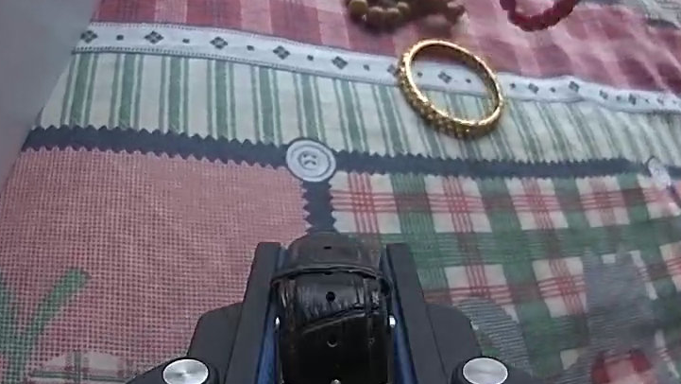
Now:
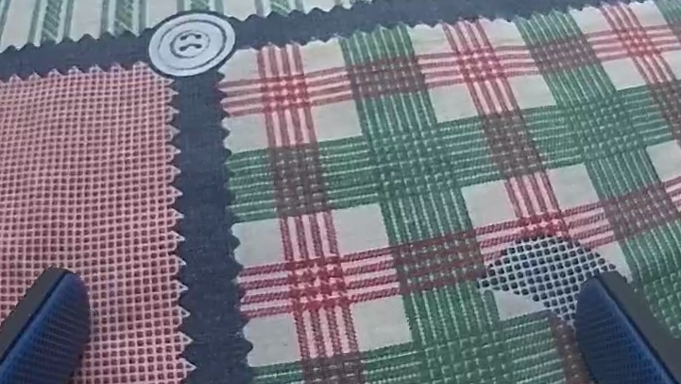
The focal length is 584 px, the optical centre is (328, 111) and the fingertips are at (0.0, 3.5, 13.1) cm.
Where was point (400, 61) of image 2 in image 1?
[419, 195]
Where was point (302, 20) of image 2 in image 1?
[369, 159]
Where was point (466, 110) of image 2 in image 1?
[449, 227]
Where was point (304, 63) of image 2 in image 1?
[372, 187]
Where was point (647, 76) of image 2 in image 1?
[539, 224]
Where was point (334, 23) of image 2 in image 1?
[386, 164]
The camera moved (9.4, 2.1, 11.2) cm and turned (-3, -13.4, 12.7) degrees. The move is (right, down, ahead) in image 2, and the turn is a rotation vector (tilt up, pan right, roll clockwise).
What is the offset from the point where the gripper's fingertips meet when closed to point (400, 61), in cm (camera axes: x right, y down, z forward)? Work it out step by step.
Same point in image 1: (419, 195)
Lens distortion: small
Without the rotation = (419, 195) rotated by (3, 13.4, -12.7) degrees = (579, 130)
Shift in x = 579 − 400 = 179 px
Pixels from centre = 579 − 328 = 251 px
Depth = (focal length × move right − pixels from centre × move ahead) ÷ shift = (584 × 9.4 − 251 × 11.2) ÷ 179 = (5489.6 − 2811.2) ÷ 179 = 2678.4 ÷ 179 = 15.0 cm
Right of the camera = (x − centre x) × depth ÷ focal length = (400 − 328) × 15.0 ÷ 584 = 1.8 cm
Down from the camera = (y − centre y) × depth ÷ focal length = (61 − 111) × 15.0 ÷ 584 = -1.3 cm
Offset = (right, down, depth) − fingertips = (1.8, -1.3, 15.0) − (0.0, 3.5, 13.1) = (1.8, -4.8, 1.9) cm
Between the fingers? no
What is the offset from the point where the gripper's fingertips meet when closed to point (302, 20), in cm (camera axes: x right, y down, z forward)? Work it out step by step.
Same point in image 1: (369, 159)
Lens distortion: small
Without the rotation = (369, 159) rotated by (3, 13.4, -12.7) degrees = (517, 104)
Shift in x = 517 − 302 = 215 px
Pixels from centre = 517 − 328 = 189 px
Depth = (focal length × move right − pixels from centre × move ahead) ÷ shift = (584 × 9.4 − 189 × 11.2) ÷ 215 = (5489.6 − 2116.8) ÷ 215 = 3372.8 ÷ 215 = 15.7 cm
Right of the camera = (x − centre x) × depth ÷ focal length = (302 − 328) × 15.7 ÷ 584 = -0.7 cm
Down from the camera = (y − centre y) × depth ÷ focal length = (20 − 111) × 15.7 ÷ 584 = -2.4 cm
Offset = (right, down, depth) − fingertips = (-0.7, -2.4, 15.7) − (0.0, 3.5, 13.1) = (-0.7, -5.9, 2.6) cm
Between the fingers? no
